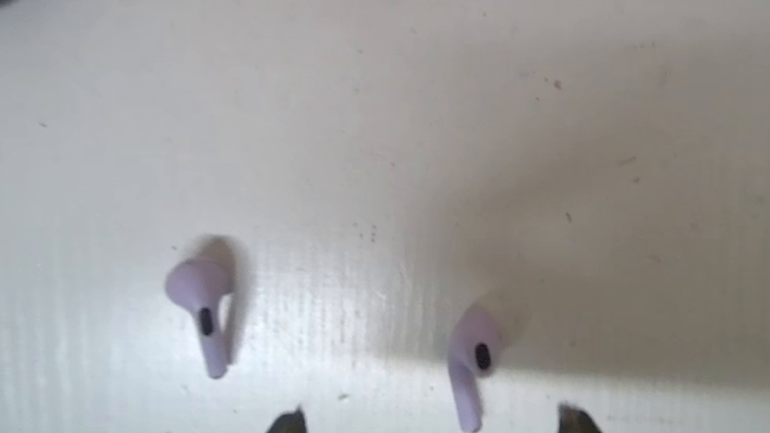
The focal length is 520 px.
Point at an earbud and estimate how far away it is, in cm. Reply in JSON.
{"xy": [473, 346], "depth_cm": 14.5}
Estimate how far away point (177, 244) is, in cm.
14.9
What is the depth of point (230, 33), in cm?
14.4
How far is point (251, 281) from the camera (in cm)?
14.8
